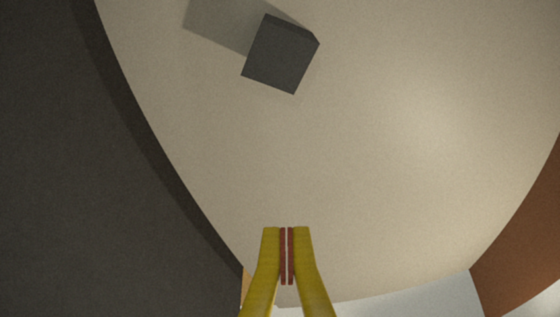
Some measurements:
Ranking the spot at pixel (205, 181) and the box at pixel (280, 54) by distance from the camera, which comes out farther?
The spot at pixel (205, 181)

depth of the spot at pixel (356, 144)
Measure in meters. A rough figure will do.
0.46 m

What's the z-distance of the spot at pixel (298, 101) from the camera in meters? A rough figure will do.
0.40 m

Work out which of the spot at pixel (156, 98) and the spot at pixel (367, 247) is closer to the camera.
The spot at pixel (156, 98)

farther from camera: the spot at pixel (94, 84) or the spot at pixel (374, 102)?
The spot at pixel (94, 84)

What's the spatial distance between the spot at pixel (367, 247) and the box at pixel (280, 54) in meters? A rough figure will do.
0.68 m

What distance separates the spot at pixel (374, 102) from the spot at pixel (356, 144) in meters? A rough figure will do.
0.10 m

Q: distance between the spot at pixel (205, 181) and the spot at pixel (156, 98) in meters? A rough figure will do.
0.22 m

